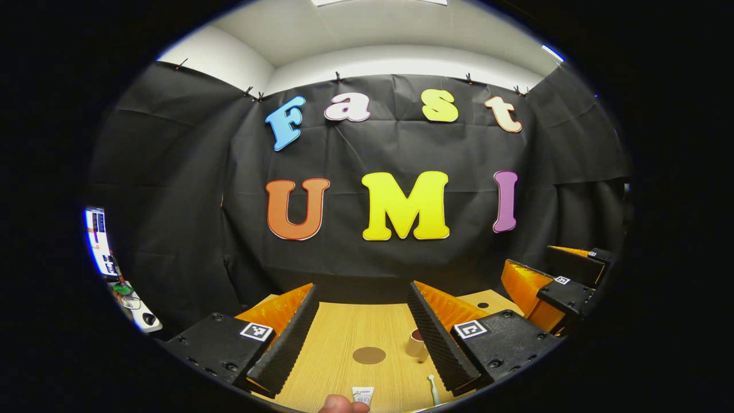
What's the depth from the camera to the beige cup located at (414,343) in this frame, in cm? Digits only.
34.5
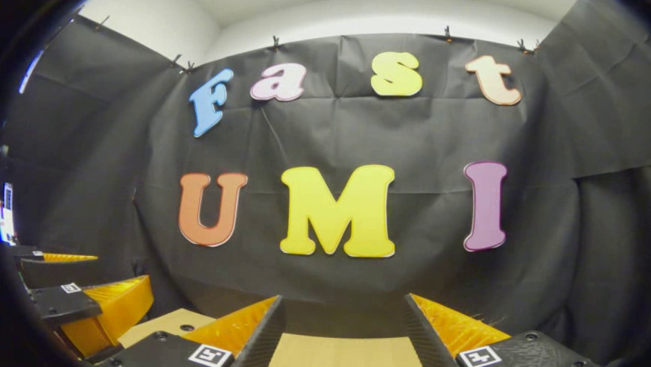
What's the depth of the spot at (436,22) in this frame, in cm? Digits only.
94.7
